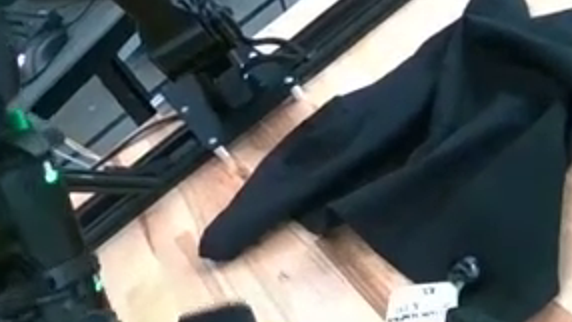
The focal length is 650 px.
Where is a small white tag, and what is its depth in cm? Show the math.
Pixel: (421, 303)
Edges: (389, 309), (457, 303)
Apparent span = sqrt((457 - 389)^2 + (309 - 303)^2) = 68 px
Real span: about 4.7 cm
Depth = focal length * real span / apparent span = 650 * 4.7 / 68 = 44.9 cm
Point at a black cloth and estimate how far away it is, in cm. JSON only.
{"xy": [425, 163], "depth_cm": 49.4}
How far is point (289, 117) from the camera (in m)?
0.707
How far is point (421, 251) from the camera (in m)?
0.481
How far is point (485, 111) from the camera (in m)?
0.509
